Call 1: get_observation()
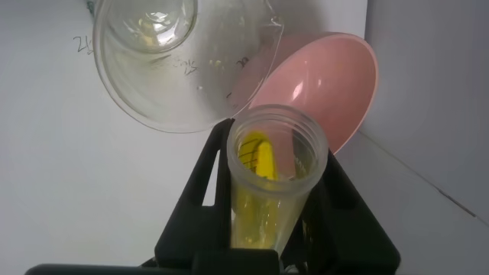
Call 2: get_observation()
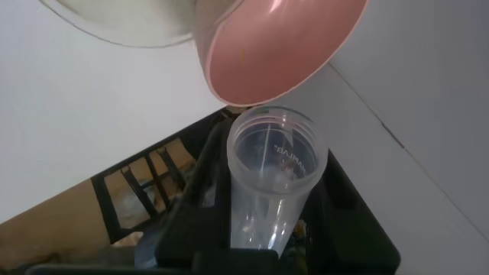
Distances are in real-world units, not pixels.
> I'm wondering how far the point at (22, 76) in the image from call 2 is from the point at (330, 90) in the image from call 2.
40.1 cm
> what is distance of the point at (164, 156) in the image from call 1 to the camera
26.4 cm
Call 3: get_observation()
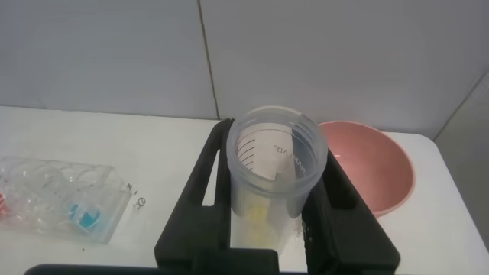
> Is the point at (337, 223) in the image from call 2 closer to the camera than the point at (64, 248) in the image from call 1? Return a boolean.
true
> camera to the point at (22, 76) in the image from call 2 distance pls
18.4 cm
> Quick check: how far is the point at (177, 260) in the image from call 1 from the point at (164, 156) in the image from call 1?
21.3 cm
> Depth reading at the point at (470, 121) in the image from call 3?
40.2 cm
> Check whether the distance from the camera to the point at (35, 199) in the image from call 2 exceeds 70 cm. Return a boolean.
false
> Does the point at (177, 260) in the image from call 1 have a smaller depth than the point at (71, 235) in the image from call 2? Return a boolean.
true
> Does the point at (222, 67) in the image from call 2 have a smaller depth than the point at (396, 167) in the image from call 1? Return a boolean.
true
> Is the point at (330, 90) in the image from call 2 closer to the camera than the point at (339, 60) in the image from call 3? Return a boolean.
false
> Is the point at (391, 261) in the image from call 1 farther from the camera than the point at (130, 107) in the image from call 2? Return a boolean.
false
